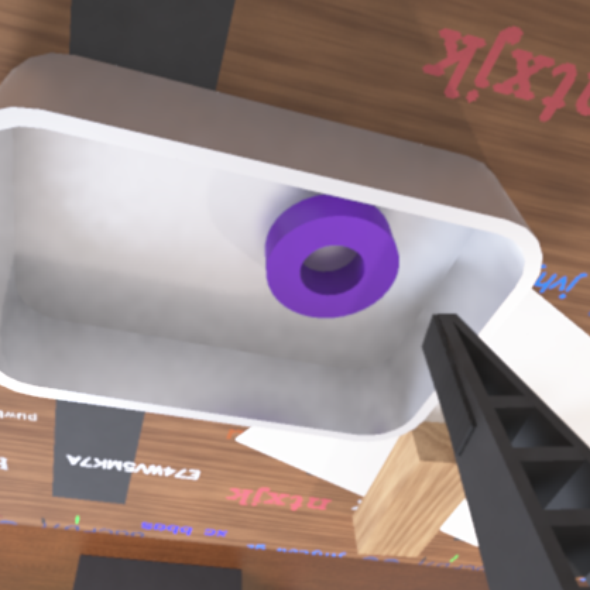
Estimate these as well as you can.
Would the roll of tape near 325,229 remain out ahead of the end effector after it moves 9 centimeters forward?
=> Yes
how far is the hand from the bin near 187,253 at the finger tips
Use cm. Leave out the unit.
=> 18.0
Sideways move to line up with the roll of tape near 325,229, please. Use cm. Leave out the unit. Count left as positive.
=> -4.9
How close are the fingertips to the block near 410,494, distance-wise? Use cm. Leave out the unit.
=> 34.6
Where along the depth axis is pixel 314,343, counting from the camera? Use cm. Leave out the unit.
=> 33.5
